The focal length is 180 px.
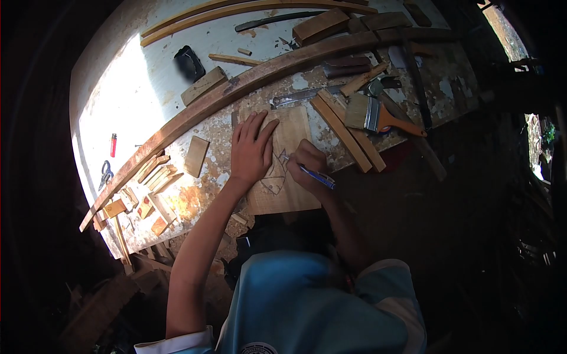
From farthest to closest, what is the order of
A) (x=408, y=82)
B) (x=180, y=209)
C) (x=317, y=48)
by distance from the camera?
1. (x=180, y=209)
2. (x=408, y=82)
3. (x=317, y=48)

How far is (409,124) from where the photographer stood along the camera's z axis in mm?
308

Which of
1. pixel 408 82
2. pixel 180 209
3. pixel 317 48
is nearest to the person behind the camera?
pixel 317 48

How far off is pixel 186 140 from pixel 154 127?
127 millimetres

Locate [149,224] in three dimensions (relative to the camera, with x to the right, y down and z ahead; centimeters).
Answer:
(-46.6, 14.2, 47.5)

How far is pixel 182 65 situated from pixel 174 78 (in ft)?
0.137

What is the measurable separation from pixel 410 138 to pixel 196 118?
0.504 meters

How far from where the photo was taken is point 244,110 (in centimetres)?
35.3

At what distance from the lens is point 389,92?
1.132 feet

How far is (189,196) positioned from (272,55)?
1.350 ft

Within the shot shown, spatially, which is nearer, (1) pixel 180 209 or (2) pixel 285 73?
(2) pixel 285 73

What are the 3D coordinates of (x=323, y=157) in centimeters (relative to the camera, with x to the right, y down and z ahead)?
(6.2, -4.3, 30.5)

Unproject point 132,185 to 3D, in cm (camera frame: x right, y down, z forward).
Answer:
(-52.5, 0.8, 45.0)

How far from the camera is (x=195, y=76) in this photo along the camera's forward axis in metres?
0.353

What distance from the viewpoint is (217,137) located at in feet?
1.281

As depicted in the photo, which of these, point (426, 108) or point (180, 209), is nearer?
point (426, 108)

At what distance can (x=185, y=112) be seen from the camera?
330 mm

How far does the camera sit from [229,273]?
0.405m

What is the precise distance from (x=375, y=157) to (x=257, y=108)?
0.271m

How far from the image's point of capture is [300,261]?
34.5cm

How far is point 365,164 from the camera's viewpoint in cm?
36.6

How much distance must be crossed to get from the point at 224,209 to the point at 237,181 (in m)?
0.071
